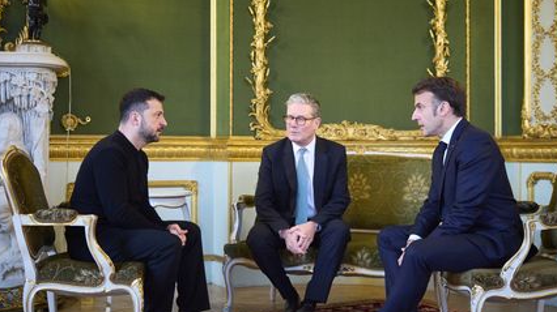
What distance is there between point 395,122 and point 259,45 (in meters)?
1.12

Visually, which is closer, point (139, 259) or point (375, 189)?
point (139, 259)

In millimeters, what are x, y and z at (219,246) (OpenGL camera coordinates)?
(-417, -632, -6004)

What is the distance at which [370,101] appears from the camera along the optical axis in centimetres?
608

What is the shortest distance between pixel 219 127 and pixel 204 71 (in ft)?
1.41

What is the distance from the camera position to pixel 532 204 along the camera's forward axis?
411 cm

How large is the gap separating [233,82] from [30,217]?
2.47 meters

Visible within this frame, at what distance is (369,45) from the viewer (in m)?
6.08

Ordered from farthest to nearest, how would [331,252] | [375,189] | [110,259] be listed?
[375,189] > [331,252] > [110,259]

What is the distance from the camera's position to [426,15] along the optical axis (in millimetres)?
6088

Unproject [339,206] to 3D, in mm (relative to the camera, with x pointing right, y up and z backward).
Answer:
(332, -278, -4667)

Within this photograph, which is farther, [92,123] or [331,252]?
[92,123]

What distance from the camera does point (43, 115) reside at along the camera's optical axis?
4.94 m

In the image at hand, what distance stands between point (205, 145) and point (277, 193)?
55.3 inches

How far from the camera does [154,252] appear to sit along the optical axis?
12.4 ft

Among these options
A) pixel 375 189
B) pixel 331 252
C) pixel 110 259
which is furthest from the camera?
pixel 375 189

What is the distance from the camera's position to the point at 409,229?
4169 mm

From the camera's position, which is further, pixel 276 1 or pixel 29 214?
pixel 276 1

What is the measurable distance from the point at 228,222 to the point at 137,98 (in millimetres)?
2140

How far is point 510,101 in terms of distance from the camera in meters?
5.98

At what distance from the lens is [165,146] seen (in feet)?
19.5

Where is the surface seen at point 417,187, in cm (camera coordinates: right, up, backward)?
(84, -19, -517)

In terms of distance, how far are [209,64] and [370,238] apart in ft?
6.53
